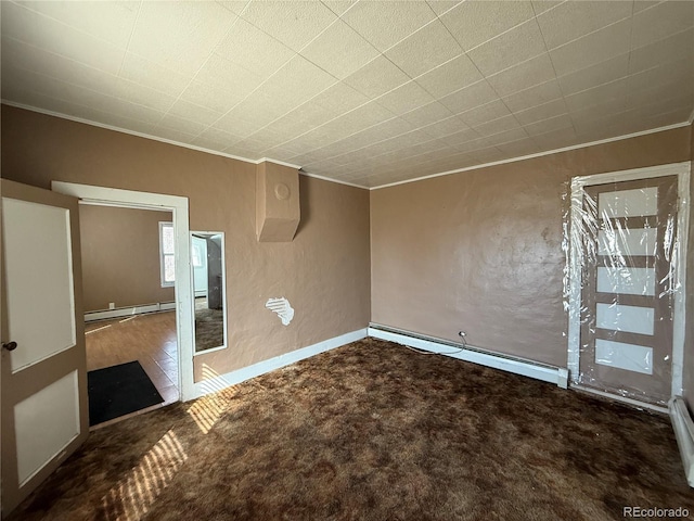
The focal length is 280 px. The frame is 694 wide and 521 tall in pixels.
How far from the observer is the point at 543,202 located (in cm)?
310

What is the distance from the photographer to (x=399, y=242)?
4.43 meters

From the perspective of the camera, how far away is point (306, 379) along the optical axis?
3221 millimetres

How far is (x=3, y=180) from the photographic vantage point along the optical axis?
1579 mm

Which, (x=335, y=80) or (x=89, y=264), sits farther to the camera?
(x=89, y=264)

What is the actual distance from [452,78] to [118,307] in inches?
296

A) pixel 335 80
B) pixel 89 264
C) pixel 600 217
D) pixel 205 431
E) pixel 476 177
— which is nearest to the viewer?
pixel 335 80

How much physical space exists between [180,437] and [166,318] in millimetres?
4551

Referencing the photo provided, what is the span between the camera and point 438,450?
2049 millimetres

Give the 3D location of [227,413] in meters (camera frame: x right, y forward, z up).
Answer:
(-1.12, 2.57, -1.42)

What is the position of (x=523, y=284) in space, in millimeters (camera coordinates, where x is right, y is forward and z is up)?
(2098, 3279, -291)

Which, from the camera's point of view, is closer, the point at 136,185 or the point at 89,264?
the point at 136,185

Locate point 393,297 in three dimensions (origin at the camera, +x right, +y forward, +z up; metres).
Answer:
(0.76, 4.57, -0.62)

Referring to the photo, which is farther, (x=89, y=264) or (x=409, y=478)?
(x=89, y=264)

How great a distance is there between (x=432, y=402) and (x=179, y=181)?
333 cm

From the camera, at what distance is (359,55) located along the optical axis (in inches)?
60.1

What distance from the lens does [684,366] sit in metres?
2.37

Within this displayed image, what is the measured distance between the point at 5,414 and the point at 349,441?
212cm

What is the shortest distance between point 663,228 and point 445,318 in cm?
235

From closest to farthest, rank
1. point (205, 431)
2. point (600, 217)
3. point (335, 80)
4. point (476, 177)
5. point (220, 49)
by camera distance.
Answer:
point (220, 49) < point (335, 80) < point (205, 431) < point (600, 217) < point (476, 177)

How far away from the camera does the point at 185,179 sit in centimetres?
281

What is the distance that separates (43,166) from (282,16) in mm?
2208

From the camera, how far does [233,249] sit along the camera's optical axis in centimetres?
316
